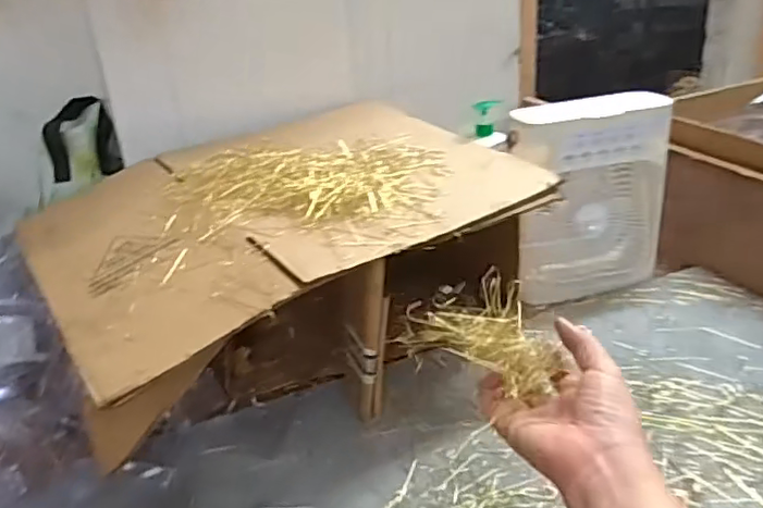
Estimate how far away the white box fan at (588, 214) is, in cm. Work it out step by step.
Edges: (591, 96), (591, 297)
Actual span: about 26.2 cm
Span in the image = 297 - 96 = 201 px
Focal length: about 630 px
Distance = focal length * actual span / span in the image = 630 * 26.2 / 201 = 82.1 cm
